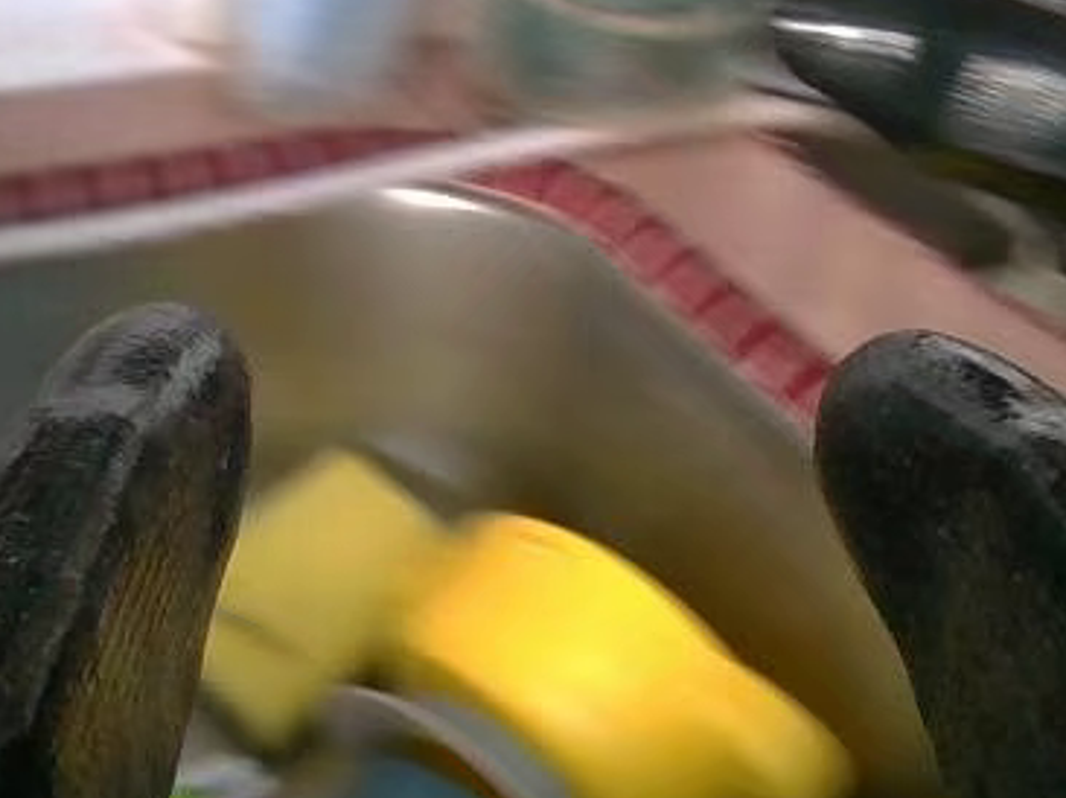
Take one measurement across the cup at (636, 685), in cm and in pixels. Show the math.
Real size ≈ 5.2 cm
Endpoints: (556, 780), (696, 616)
Size in pixels = √((696 − 556)² + (780 − 616)²) = 216 px
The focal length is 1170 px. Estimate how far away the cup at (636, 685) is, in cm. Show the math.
Depth = focal length × real size / size in pixels = 1170 × 5.2 / 216 = 28.2 cm
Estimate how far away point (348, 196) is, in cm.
36.3
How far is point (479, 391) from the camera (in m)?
0.402
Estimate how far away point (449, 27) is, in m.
0.387
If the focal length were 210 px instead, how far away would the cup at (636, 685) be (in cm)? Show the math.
Depth = focal length × real size / size in pixels = 210 × 5.2 / 216 = 5.1 cm
